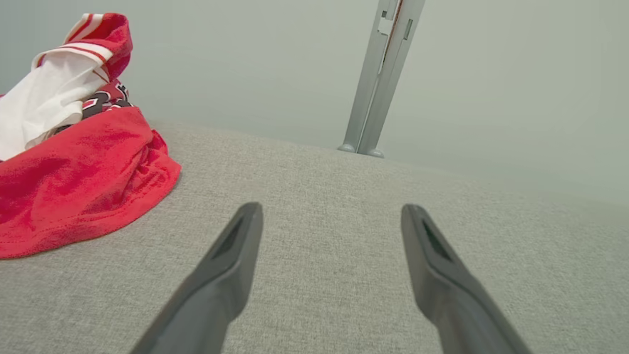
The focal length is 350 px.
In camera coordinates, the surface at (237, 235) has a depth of 3.6 in.
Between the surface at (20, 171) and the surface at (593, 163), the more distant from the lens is the surface at (593, 163).
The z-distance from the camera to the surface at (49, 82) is 12.0 in.
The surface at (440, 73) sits 26.6 in from the camera.
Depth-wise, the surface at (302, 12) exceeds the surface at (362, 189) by 11.2 in.
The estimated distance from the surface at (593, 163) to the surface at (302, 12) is 28.4 in.
